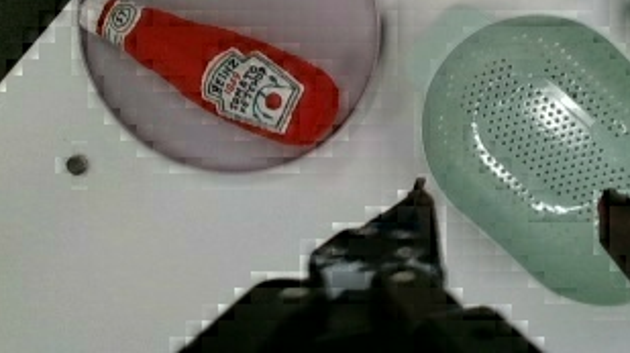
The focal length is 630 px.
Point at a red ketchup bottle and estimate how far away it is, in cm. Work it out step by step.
Pixel: (249, 82)
Endpoints: (192, 100), (222, 28)
Size in the image = √((222 - 192)² + (100 - 28)²) = 78 px
Real size ≈ 6.1 cm
Depth = focal length · real size / size in the image = 630 · 6.1 / 78 = 49.3 cm
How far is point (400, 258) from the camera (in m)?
0.119
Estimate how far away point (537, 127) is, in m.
0.520
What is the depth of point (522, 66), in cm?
51.7
